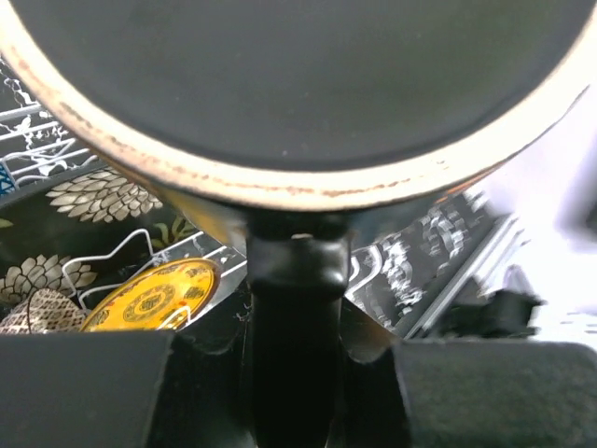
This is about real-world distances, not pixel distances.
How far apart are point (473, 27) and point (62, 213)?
321 millimetres

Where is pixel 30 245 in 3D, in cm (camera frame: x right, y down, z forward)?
(-22.3, 1.5, 29.7)

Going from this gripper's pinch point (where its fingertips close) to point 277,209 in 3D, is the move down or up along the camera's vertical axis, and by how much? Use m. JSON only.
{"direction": "up", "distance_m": 0.022}

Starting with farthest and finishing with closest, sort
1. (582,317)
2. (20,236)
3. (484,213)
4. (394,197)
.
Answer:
(484,213) → (582,317) → (20,236) → (394,197)

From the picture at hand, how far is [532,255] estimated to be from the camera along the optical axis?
832 mm

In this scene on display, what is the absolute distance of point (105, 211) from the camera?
32.7 cm

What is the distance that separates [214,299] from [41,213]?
239mm

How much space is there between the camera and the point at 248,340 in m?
0.078

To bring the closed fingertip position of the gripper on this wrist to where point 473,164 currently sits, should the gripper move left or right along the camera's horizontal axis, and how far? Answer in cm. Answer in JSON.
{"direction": "right", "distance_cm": 2.9}

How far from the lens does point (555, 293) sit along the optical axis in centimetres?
85.7

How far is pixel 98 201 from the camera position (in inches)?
12.10

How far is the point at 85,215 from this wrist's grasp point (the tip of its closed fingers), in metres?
0.249

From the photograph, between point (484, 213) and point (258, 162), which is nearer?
point (258, 162)

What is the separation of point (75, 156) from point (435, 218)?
1.964 feet

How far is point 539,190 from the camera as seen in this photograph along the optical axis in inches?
29.75

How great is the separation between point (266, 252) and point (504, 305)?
0.600m

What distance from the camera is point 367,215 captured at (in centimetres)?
5.8

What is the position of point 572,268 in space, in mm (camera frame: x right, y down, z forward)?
(604, 91, 798)

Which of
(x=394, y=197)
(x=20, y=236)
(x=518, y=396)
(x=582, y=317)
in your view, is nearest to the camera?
(x=518, y=396)

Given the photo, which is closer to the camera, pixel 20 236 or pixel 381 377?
pixel 381 377

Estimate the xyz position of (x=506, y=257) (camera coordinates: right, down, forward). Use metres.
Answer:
(0.448, 0.065, 0.784)

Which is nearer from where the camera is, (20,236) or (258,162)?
(258,162)

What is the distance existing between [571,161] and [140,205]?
0.758 m

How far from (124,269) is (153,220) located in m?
0.071

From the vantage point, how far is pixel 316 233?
6.4cm

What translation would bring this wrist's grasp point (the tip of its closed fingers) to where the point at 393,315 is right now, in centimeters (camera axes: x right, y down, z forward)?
(15.8, 12.9, 45.9)

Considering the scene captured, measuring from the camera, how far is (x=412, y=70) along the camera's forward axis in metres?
0.056
